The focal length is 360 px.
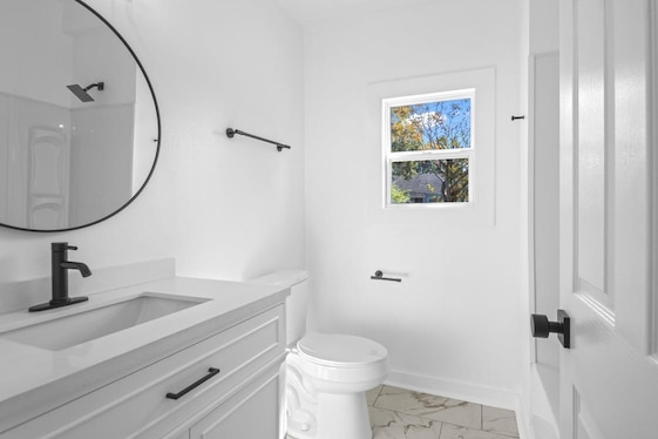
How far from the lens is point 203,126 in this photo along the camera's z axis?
5.64ft

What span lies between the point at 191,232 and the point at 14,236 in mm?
667

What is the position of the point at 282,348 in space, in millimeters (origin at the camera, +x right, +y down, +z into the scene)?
(-162, 448, 1261)

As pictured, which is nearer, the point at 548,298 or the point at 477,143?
the point at 548,298

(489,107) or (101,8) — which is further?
(489,107)

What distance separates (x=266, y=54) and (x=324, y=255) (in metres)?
1.38

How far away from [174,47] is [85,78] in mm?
465

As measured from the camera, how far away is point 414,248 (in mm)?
2323

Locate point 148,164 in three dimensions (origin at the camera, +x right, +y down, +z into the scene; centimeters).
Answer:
(-71, -22, 143)

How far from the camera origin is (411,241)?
233 centimetres

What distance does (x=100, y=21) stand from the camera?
49.1 inches

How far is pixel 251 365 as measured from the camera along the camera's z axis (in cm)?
110

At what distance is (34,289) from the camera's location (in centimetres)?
108

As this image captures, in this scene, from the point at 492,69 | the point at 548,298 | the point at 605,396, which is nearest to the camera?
the point at 605,396

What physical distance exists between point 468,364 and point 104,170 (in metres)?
2.19

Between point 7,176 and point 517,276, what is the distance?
2307 millimetres

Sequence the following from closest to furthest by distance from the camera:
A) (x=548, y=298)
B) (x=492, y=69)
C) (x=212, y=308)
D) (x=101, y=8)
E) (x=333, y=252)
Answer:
(x=212, y=308) < (x=101, y=8) < (x=548, y=298) < (x=492, y=69) < (x=333, y=252)

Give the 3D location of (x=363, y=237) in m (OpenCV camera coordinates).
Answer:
(0.24, 0.12, 2.45)

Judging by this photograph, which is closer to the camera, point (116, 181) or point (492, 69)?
point (116, 181)

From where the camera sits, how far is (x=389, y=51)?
7.72ft

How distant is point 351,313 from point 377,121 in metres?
1.34

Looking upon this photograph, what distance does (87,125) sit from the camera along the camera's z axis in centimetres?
122

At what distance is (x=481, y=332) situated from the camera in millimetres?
2181
